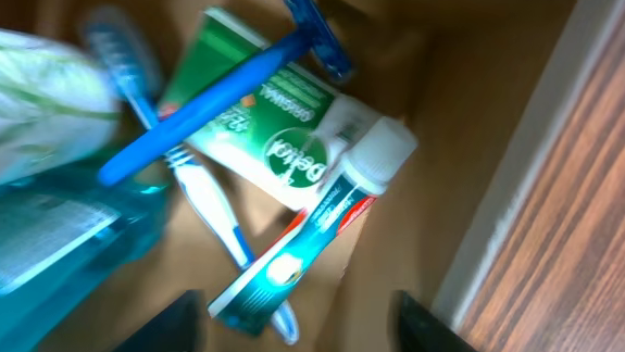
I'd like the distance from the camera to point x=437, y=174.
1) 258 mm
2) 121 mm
2
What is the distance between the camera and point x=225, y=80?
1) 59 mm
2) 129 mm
2
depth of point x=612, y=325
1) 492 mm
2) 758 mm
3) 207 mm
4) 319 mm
3
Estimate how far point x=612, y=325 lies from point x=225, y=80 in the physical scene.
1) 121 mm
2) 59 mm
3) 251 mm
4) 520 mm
3
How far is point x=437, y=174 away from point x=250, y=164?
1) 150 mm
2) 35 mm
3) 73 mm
3
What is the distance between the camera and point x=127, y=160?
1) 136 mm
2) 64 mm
1
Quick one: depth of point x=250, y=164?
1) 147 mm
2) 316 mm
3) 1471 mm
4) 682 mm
1
